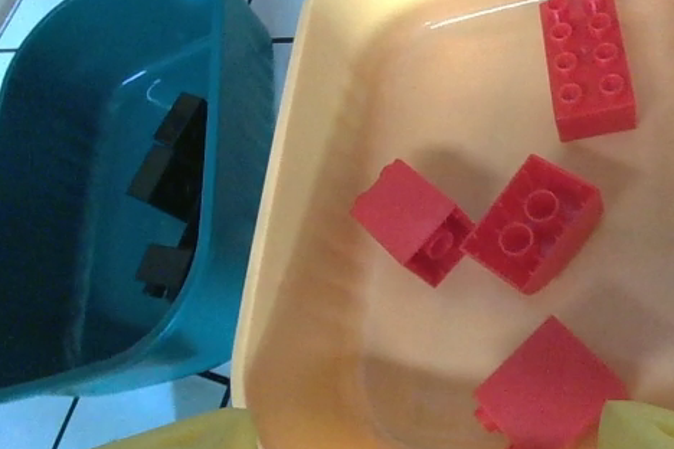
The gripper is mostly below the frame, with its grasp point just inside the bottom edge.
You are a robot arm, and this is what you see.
Which direction, left or right, aligns the end effector with the teal tub @ (52, 313)?
Left.

Forward gap along the gripper's pointing direction between gripper tips and the teal tub @ (52, 313)? I need it in mm.
Approx. 193 mm.

How far does the TCP still need to travel forward to reach the level of the orange tub @ (419, 68)? I need it in mm.
Approx. 228 mm.

Where along the depth axis is the small red plastic brick @ (419, 226), counting from the camera? I need it in mm.
Approx. 222 mm.

